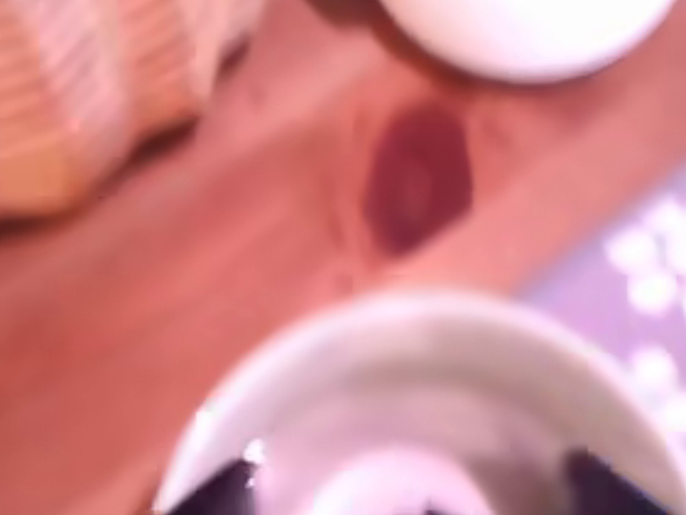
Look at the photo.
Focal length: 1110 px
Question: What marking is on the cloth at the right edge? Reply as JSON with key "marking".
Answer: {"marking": "white flower-like shapes"}

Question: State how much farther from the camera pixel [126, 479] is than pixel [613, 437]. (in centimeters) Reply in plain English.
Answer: by 7.2 centimetres

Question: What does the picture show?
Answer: A blurry close-up of a wooden surface with a dark knot, a round white container in front, part of another white object at the top, and a ridged orange-tan item at the upper left.

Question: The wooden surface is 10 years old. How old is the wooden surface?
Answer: The wooden surface is 10 years old.

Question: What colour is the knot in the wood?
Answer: Dark reddish brown

